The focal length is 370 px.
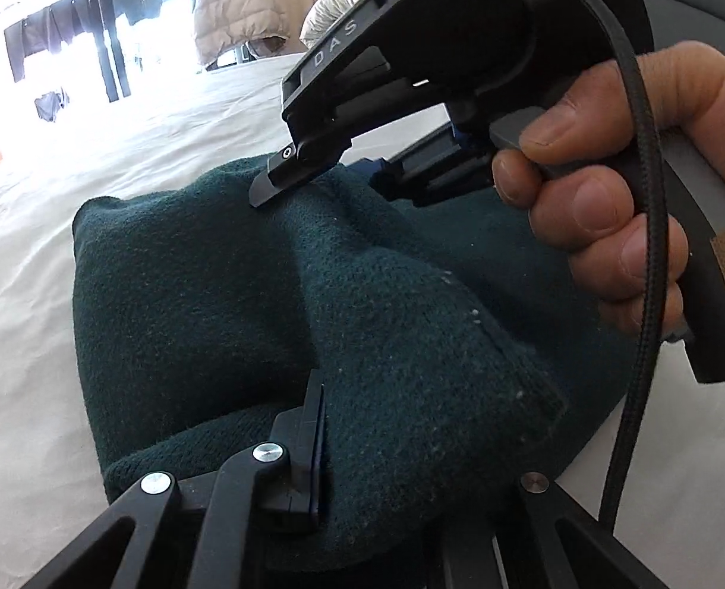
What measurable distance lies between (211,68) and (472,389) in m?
2.15

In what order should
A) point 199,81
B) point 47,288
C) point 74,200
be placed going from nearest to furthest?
1. point 47,288
2. point 74,200
3. point 199,81

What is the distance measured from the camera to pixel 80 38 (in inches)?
73.75

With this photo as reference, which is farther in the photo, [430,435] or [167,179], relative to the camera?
[167,179]

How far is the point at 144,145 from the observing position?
481mm

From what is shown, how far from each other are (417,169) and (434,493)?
0.433ft

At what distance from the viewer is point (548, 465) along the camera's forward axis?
12.7cm

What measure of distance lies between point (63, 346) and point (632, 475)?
0.34m

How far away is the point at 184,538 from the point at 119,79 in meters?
2.50

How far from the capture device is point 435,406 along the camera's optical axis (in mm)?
66

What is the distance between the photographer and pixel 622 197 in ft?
0.24

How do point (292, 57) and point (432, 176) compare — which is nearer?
point (432, 176)

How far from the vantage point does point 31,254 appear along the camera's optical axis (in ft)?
0.89

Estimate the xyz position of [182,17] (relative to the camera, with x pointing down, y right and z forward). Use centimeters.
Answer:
(-232.0, -147.8, 215.0)

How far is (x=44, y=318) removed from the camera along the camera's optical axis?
0.20 metres

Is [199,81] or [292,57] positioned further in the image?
[292,57]

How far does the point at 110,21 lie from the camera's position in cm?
131.5

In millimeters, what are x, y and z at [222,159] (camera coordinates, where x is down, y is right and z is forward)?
(-158, -163, 389)

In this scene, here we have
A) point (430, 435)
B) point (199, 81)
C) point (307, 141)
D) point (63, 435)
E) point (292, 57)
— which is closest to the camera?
point (430, 435)

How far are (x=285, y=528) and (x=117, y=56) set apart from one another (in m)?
2.51

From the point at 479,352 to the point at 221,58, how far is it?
7.224 feet

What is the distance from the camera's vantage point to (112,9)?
1.28m

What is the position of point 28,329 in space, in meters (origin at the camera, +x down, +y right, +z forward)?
(0.030, -0.256, 0.196)
